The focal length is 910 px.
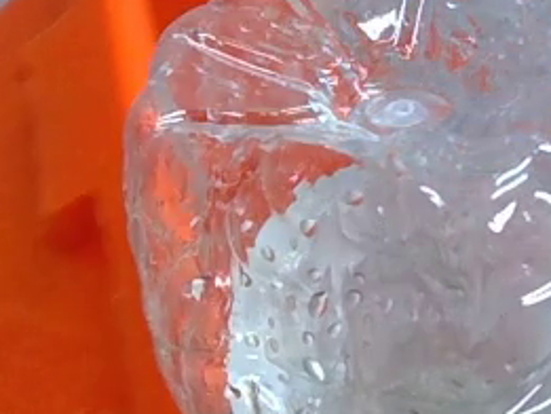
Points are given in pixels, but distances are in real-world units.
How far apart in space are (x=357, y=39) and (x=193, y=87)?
0.056 ft

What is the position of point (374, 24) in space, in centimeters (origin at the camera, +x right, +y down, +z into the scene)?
(1.0, -1.9, 9.4)

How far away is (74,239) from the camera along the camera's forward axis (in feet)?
1.011

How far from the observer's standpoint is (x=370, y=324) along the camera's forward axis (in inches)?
3.11

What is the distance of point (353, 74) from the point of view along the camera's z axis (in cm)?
9.0

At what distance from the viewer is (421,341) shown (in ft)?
0.257

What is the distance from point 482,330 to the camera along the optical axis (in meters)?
0.079

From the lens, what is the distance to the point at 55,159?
30.4cm

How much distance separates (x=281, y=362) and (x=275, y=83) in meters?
0.028

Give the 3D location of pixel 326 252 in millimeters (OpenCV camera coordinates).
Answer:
(5, 4, 81)

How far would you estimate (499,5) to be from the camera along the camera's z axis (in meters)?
0.093

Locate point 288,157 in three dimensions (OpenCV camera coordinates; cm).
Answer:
(0.2, -0.5, 8.6)

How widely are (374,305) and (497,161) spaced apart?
0.68 inches

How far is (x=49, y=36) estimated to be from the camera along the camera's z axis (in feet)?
1.092

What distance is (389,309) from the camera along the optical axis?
7.9 centimetres
